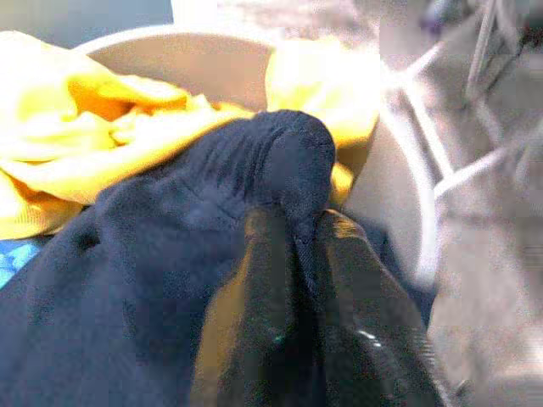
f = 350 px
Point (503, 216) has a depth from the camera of 0.99m.
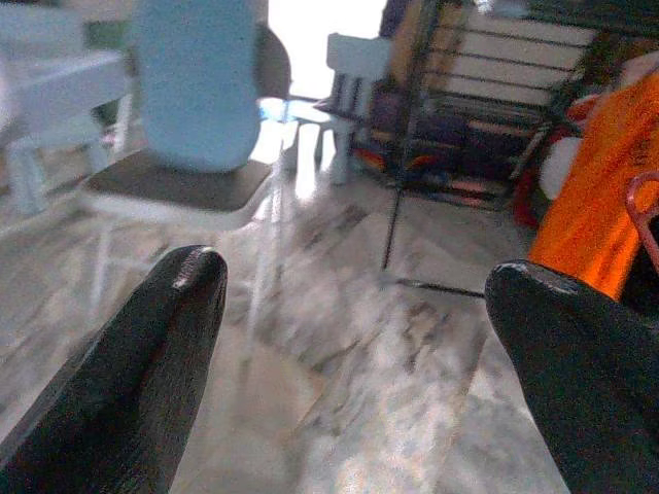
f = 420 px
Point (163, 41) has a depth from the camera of 0.93m.
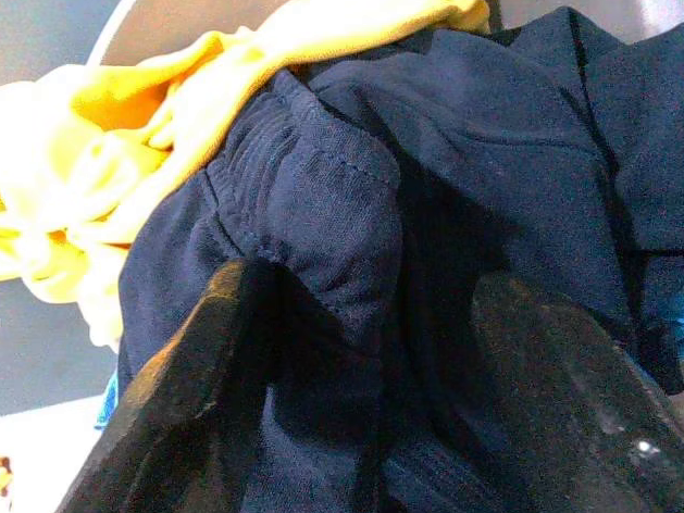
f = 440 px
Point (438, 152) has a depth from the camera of 0.12m.
